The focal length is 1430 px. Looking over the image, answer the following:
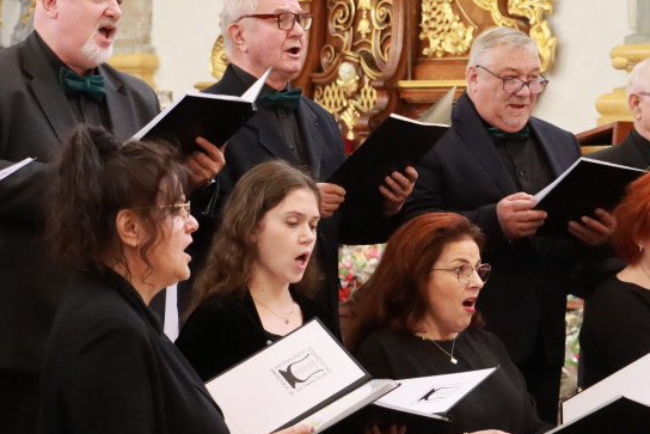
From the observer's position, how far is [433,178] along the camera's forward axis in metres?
3.98

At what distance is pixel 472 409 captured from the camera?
10.1 feet

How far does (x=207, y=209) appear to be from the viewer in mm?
3521

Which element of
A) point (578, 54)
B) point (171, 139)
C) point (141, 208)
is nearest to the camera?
point (141, 208)

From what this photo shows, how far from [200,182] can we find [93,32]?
512 millimetres

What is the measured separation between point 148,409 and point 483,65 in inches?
78.1

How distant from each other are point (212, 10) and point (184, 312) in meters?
7.02

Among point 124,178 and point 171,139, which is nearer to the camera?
point 124,178

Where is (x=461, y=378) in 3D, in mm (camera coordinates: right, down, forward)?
(274, 323, 2860)

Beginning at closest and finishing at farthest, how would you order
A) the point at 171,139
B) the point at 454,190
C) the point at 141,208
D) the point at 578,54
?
the point at 141,208 < the point at 171,139 < the point at 454,190 < the point at 578,54

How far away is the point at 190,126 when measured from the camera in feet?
9.99

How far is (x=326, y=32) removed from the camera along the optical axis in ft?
28.7

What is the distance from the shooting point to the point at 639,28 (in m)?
6.62

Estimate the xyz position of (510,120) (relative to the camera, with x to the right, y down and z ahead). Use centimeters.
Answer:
(51, -27, 395)

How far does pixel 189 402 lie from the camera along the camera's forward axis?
232 centimetres

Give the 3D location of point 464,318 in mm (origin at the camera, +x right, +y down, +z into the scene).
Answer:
(310, 226, 3179)

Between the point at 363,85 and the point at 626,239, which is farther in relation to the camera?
the point at 363,85

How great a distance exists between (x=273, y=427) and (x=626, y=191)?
1373mm

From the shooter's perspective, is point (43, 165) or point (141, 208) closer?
point (141, 208)

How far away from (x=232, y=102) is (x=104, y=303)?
86 centimetres

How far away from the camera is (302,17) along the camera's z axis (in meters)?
3.92

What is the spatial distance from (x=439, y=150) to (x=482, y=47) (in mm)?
309

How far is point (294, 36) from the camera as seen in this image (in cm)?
387
